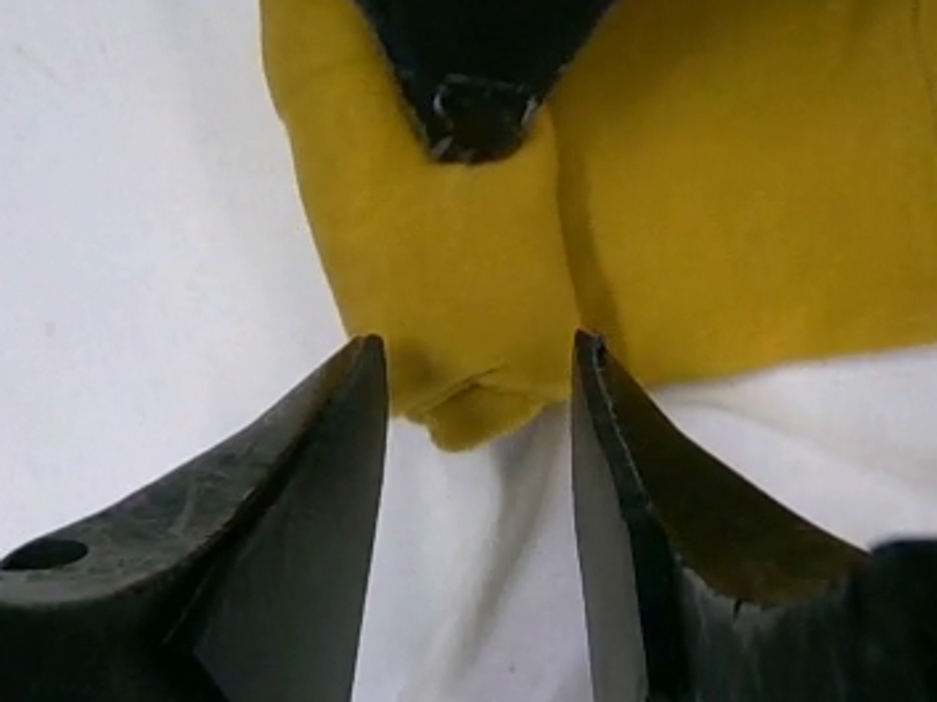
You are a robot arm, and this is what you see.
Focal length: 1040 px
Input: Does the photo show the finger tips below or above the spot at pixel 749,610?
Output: In the photo, the finger tips are above the spot at pixel 749,610.
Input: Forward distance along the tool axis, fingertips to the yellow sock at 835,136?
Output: Looks like 1.8 inches.
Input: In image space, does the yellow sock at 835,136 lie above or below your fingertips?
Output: In the photo, the yellow sock at 835,136 is above the fingertips.
